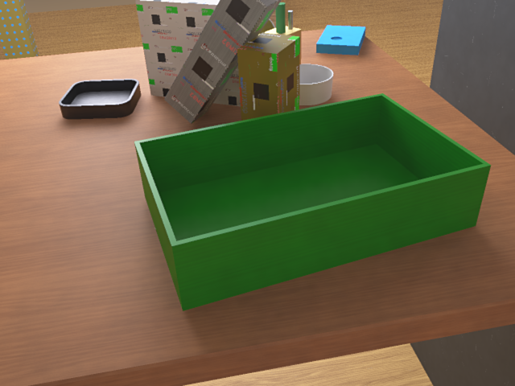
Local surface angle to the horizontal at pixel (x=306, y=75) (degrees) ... 87 deg
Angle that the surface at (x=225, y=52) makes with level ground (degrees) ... 90 deg
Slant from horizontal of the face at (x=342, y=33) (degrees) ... 1 deg
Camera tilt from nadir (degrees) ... 56 deg
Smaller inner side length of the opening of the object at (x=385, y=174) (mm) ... 163 mm
